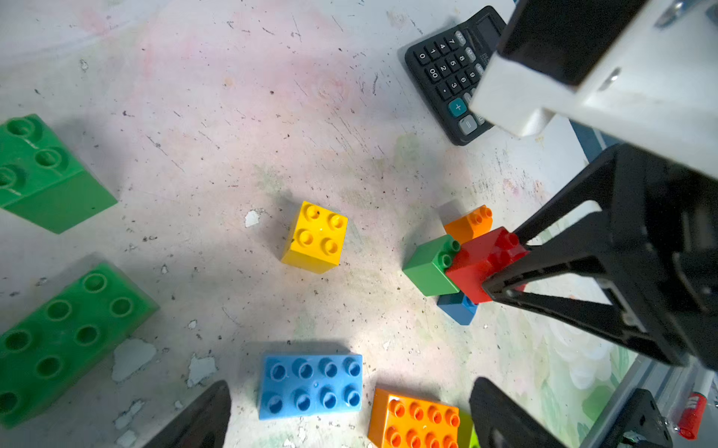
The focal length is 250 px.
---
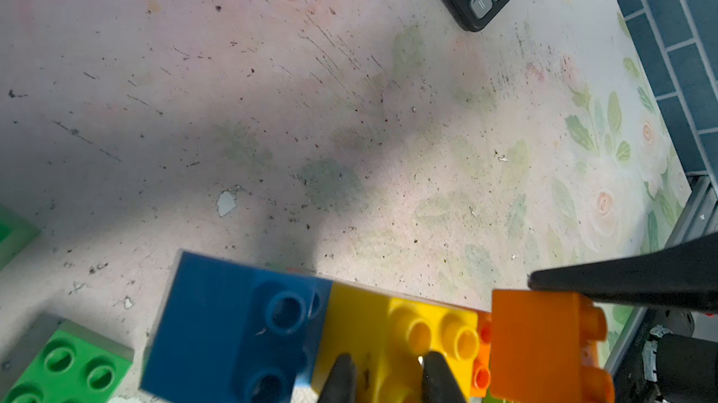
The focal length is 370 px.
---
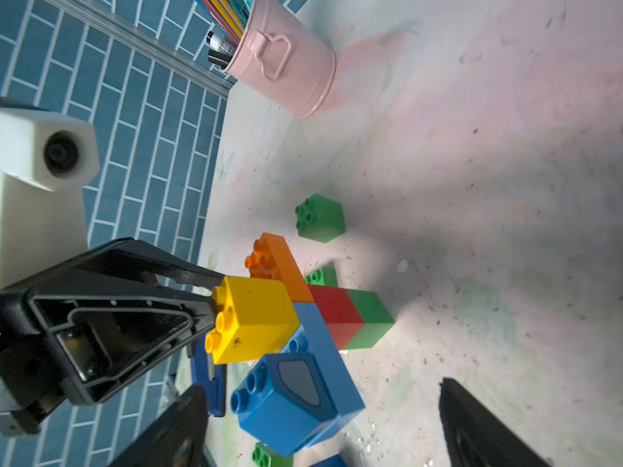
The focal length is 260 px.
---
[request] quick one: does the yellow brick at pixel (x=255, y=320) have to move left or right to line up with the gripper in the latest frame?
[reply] Right.
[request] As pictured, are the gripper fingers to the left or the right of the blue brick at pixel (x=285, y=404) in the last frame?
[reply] Right.
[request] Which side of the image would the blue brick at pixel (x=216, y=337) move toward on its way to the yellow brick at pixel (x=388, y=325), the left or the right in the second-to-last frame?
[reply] Right.
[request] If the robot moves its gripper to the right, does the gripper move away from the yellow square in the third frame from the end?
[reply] Yes.
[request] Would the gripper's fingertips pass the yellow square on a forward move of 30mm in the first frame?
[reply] No.
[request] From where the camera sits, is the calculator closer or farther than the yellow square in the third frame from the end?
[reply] Farther.
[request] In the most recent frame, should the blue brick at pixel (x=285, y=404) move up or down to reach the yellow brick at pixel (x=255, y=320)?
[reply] Up.
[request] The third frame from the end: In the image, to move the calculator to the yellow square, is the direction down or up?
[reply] Down.
